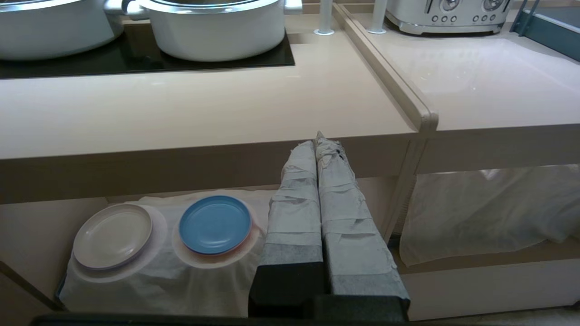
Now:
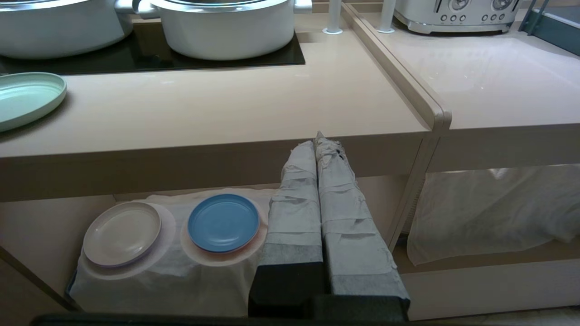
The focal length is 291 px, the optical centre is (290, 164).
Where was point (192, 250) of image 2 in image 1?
[183, 252]
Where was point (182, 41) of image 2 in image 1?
[171, 42]
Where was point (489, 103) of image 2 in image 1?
[478, 104]
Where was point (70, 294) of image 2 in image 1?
[60, 297]
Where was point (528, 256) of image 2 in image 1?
[520, 257]
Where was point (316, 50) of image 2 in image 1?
[306, 51]
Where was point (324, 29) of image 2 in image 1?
[316, 30]
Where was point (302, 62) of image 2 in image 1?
[292, 63]
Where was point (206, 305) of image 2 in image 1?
[198, 307]
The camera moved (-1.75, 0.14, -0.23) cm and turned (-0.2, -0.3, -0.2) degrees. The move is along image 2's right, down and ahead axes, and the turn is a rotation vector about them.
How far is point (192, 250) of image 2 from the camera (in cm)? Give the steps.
In image 1: (183, 252)
Lens distortion: small
Without the rotation = (183, 252) rotated by (0.2, 0.3, 0.2) degrees = (185, 250)
Disparity in x = 185 - 192 = -7 px, too small to triangulate
Depth ~ 73.4 cm
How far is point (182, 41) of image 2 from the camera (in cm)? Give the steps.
In image 1: (171, 42)
Lens distortion: small
Without the rotation = (171, 42) rotated by (0.2, 0.3, 0.2) degrees = (173, 41)
Disparity in x = 173 - 182 = -9 px, too small to triangulate
Depth ~ 60.9 cm
